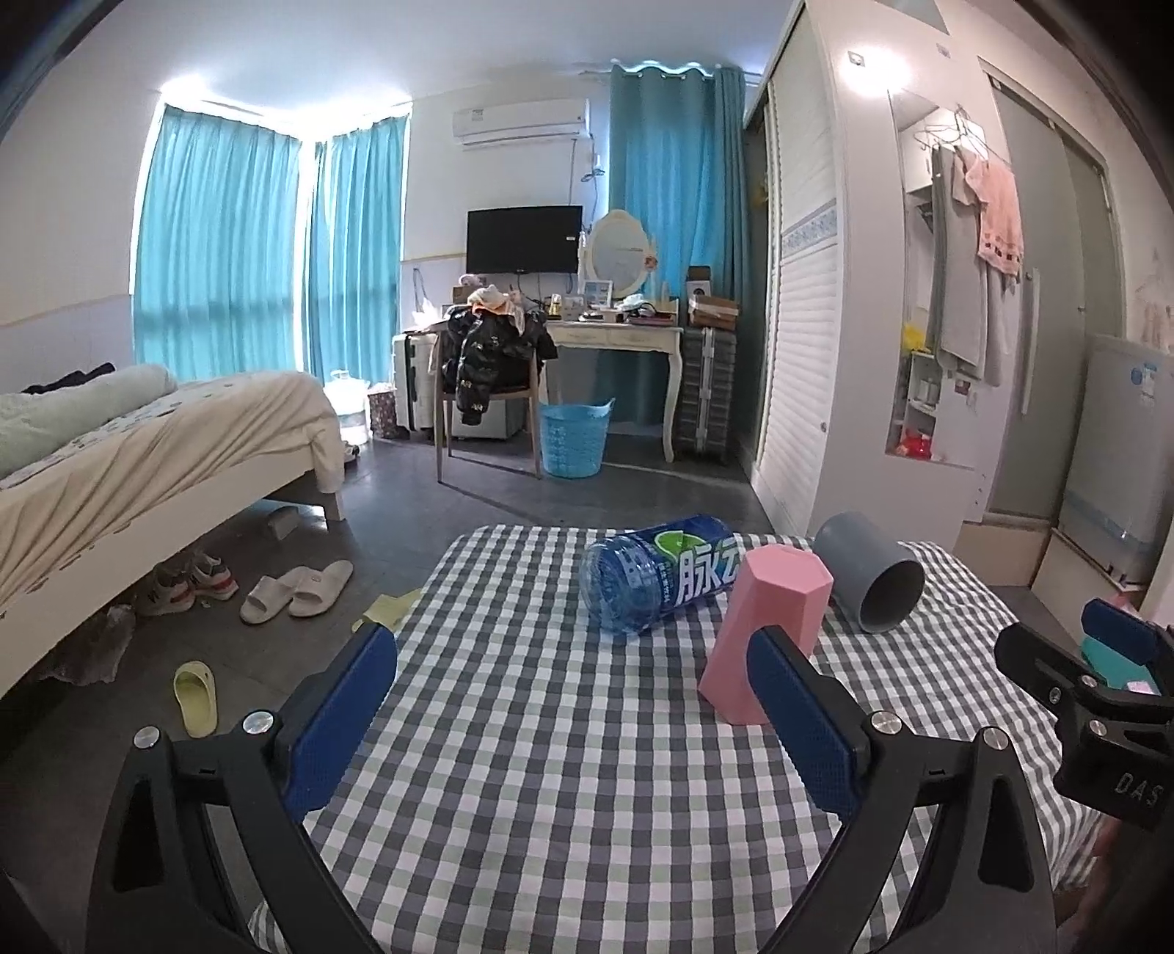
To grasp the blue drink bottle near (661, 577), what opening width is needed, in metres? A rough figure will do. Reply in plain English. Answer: For the blue drink bottle near (661, 577), the width is 0.06 m.
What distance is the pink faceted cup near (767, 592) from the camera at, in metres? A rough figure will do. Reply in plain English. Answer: The pink faceted cup near (767, 592) lies at roughly 0.21 m from the camera.
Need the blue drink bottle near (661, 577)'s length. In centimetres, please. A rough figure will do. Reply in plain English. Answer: A ruler laid along the blue drink bottle near (661, 577) would read about 13 cm.
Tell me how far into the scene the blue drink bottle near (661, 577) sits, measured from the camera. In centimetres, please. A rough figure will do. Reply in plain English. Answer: Looking through the camera, the blue drink bottle near (661, 577) is about 29 cm away.
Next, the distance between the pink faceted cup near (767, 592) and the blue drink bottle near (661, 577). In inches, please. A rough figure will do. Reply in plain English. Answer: From the pink faceted cup near (767, 592) to the blue drink bottle near (661, 577) it is 3 in.
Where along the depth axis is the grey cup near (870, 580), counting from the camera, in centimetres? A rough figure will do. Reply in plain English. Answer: The depth of the grey cup near (870, 580) is 28 cm.
